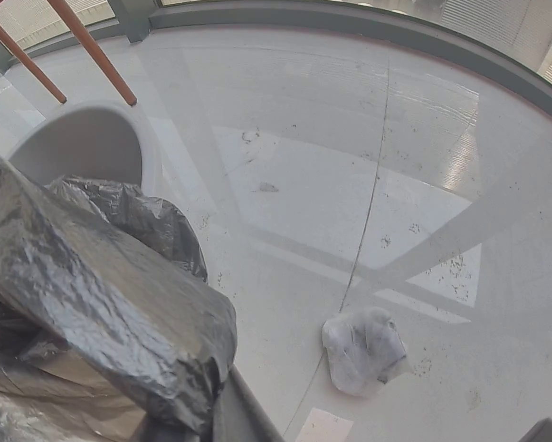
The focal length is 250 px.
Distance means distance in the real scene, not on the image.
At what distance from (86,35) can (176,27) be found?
17.65 inches

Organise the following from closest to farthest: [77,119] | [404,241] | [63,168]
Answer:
[77,119] < [63,168] < [404,241]

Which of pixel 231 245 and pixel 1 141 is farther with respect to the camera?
pixel 1 141

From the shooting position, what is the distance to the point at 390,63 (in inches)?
20.39

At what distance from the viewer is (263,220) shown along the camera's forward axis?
371 millimetres

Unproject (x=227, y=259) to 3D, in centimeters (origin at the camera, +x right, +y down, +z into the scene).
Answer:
(-7.0, 5.6, 34.9)

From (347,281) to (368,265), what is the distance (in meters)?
0.037

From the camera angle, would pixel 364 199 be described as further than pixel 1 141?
No

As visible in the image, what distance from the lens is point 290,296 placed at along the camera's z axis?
32.7 cm

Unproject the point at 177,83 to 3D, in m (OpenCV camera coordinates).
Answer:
(-0.223, -0.342, 0.519)

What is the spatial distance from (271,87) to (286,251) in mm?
352

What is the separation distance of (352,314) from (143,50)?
34.99 inches

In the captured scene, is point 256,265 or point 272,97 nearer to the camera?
point 256,265

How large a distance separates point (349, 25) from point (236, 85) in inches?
14.17

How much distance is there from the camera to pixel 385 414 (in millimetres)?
265

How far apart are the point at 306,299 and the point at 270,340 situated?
7.2 cm

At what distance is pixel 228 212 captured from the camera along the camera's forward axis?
378mm

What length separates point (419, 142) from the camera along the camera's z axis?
42.5 centimetres

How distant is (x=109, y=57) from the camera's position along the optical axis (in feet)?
2.072

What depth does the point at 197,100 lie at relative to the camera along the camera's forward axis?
486 millimetres

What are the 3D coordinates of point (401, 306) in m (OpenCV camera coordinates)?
(0.175, 0.112, 0.320)

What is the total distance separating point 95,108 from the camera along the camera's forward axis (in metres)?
0.163

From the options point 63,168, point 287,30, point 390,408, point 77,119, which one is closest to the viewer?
point 77,119
